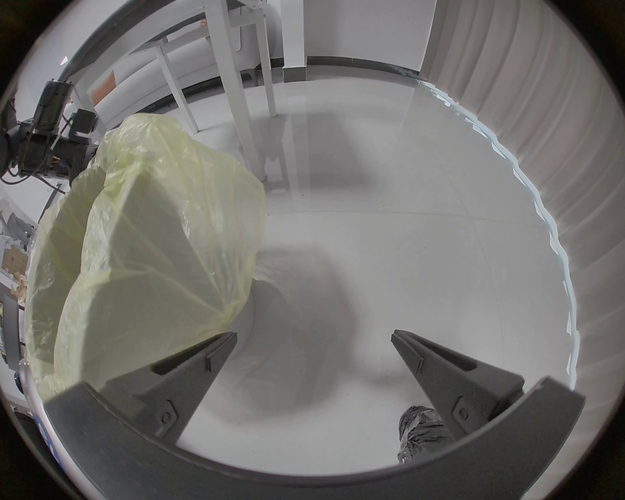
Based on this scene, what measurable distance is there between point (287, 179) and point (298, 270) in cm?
21.8

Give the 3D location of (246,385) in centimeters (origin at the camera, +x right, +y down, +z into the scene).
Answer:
(-10.1, 20.6, 20.5)

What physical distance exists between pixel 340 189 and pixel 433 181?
0.272 m

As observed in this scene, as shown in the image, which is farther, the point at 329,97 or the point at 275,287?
the point at 329,97

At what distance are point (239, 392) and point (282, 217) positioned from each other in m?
0.316

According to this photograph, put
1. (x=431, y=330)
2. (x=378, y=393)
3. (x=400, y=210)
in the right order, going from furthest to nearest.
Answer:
(x=400, y=210) > (x=431, y=330) > (x=378, y=393)

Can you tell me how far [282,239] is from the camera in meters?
0.305

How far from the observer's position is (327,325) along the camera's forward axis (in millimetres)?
244

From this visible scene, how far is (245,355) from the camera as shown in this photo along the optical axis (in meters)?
0.225

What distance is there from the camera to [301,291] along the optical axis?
266 millimetres

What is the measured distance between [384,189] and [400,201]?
0.046m

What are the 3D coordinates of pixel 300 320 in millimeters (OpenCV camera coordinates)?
(-18, 107, 248)

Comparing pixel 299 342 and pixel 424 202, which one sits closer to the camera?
pixel 299 342

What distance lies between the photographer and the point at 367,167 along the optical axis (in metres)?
0.387

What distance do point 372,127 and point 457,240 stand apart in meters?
0.454

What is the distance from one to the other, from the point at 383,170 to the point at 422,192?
0.111 meters

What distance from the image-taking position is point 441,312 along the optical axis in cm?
24.2

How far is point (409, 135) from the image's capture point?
474mm

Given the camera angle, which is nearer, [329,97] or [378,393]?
[378,393]

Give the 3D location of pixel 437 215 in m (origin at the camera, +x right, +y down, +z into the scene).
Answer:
(0.285, -0.079, 0.326)

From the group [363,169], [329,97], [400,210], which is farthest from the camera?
[329,97]

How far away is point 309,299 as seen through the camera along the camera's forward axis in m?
0.261

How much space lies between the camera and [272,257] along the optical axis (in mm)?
291
